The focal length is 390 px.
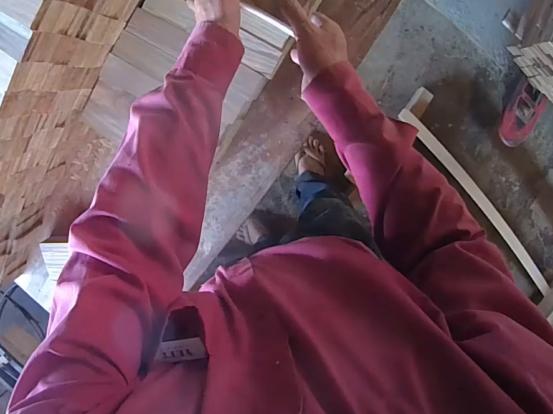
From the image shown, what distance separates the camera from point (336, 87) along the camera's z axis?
0.413 m

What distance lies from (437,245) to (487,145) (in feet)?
4.060

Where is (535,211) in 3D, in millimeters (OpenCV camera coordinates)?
(1181, 51, 1443)

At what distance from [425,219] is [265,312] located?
19.7 centimetres

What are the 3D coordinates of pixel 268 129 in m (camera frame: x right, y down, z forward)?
(-0.014, -0.143, 0.698)

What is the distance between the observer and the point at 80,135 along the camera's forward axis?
2.280 feet

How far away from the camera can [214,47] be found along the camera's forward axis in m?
0.392

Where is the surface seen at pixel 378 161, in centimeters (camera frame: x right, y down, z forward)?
(11.6, -4.9, 41.8)

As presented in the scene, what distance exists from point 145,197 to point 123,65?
35.5 cm

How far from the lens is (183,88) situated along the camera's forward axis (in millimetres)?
375

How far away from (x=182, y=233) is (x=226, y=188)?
0.364m

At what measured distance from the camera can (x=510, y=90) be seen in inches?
51.70

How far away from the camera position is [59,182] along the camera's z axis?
76.2cm

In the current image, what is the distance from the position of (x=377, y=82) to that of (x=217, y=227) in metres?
0.934

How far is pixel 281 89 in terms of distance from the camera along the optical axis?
0.672 metres

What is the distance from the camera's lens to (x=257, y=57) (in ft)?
1.838

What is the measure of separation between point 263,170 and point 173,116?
368 mm

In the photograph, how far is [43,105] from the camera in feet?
1.601
